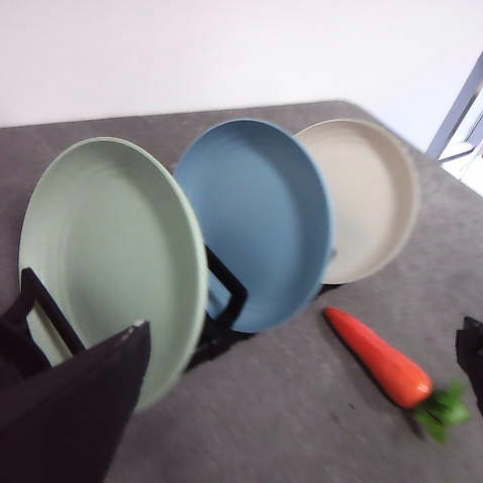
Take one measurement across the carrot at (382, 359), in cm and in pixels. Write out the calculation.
Physical size ≈ 14.2 cm
Edge pixels: (330, 307), (423, 400)
Size in the image = √((423 − 330)² + (400 − 307)²) = 132 px
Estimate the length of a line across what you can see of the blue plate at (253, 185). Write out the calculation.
Physical size ≈ 19.8 cm
Edge pixels: (227, 122), (300, 308)
Size in the image = √((300 − 227)² + (308 − 122)²) = 200 px
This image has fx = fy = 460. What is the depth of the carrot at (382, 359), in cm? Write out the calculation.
Depth = focal length × physical size ÷ size in the image = 460 × 14.2 ÷ 132 = 49.5 cm
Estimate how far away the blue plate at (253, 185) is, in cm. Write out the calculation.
Depth = focal length × physical size ÷ size in the image = 460 × 19.8 ÷ 200 = 45.5 cm
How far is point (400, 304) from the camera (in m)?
0.604
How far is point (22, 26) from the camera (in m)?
0.536
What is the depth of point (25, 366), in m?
0.358
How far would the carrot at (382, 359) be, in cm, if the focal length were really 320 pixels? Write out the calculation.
Depth = focal length × physical size ÷ size in the image = 320 × 14.2 ÷ 132 = 34.4 cm
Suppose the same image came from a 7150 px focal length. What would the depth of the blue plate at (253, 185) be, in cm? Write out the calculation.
Depth = focal length × physical size ÷ size in the image = 7150 × 19.8 ÷ 200 = 707.9 cm
